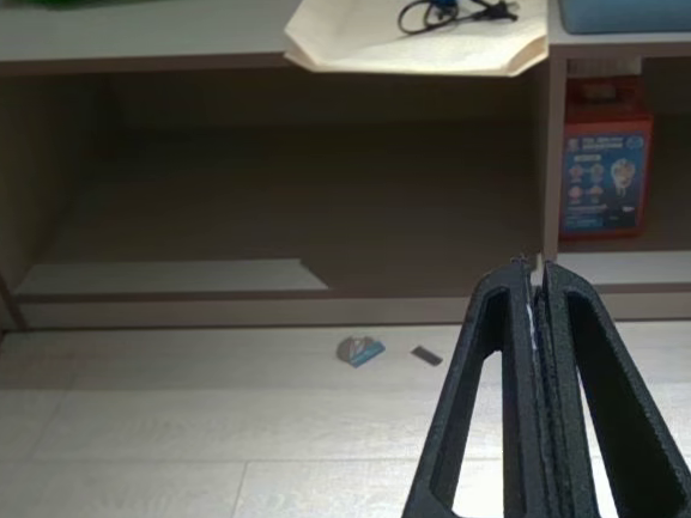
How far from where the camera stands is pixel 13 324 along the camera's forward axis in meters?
1.243

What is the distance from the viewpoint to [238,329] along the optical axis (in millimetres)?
1190

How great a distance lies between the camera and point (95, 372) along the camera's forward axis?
1158mm

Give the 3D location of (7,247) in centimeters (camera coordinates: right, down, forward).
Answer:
(-48.0, -1.4, 121.4)

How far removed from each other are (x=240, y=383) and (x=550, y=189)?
0.499 m

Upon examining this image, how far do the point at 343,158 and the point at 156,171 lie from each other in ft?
1.075

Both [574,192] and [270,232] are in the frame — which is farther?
[270,232]

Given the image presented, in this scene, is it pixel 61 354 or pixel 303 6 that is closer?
pixel 303 6

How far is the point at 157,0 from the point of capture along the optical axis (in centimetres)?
109.9

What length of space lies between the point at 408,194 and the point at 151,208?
0.425 m

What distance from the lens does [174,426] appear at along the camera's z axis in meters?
1.057

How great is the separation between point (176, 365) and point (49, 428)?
0.592 ft

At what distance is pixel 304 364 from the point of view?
43.94 inches

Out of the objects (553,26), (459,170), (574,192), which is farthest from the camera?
(459,170)

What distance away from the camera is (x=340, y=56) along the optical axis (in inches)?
34.47

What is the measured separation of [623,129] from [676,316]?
0.280m

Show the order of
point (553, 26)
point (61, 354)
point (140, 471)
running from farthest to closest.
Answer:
1. point (61, 354)
2. point (140, 471)
3. point (553, 26)

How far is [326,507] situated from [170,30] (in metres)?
0.609

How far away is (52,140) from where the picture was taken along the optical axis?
134.0 centimetres

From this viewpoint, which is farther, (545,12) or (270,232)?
(270,232)

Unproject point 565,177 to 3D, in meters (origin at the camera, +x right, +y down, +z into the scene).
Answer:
(0.316, -0.118, 1.090)

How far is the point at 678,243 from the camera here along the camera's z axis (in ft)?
3.623

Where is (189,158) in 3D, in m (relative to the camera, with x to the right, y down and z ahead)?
(-0.270, -0.179, 1.473)
